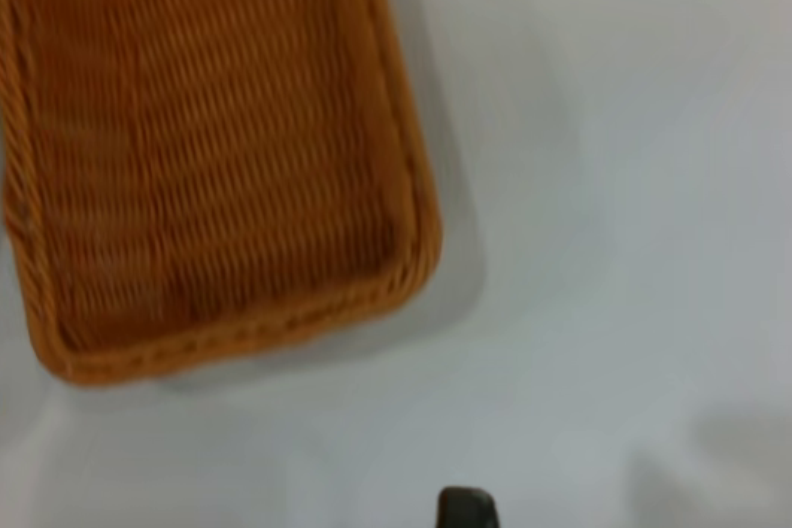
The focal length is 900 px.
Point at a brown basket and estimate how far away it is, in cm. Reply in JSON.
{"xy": [220, 196], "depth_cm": 50.1}
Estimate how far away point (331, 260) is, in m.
0.48
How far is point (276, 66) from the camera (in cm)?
51.0
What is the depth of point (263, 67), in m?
0.51
